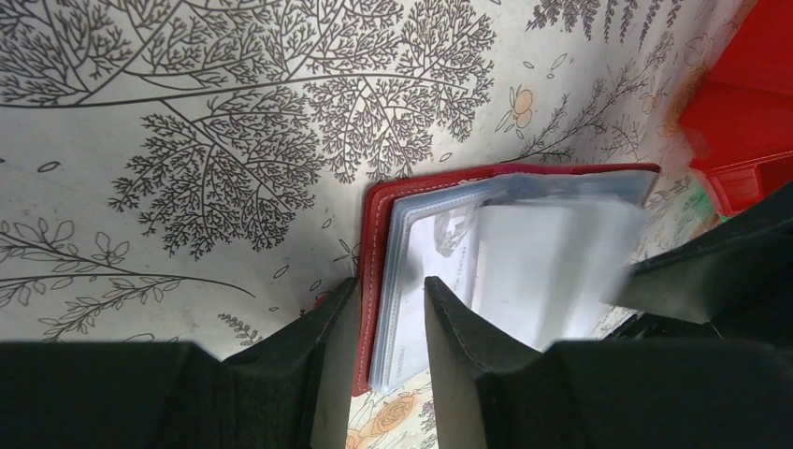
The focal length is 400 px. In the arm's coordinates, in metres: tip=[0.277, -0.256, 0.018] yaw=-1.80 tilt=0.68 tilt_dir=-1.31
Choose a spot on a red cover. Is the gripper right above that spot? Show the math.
Red cover: at (386, 192)
Going straight down, the gripper lands at: (392, 279)
Error right in the image ≈ 0.001 m
Error up in the image ≈ 0.034 m
Image right, in the arm's axes = (cos(yaw), sin(yaw)) = (cos(-1.80), sin(-1.80)) = (-0.227, -0.974)
Image up, in the arm's axes = (-sin(yaw), cos(yaw)) = (0.974, -0.227)
Move = error right · image right + error up · image up = 0.001 · (-0.227, -0.974) + 0.034 · (0.974, -0.227) = (0.033, -0.009) m
Goal = tip + move = (0.277, -0.256) + (0.033, -0.009) = (0.310, -0.265) m
Distance to move = √(0.033² + (-0.009)²) = 0.034 m
Lined up (within 0.02 m)? 0.034 ≥ 0.02, so no
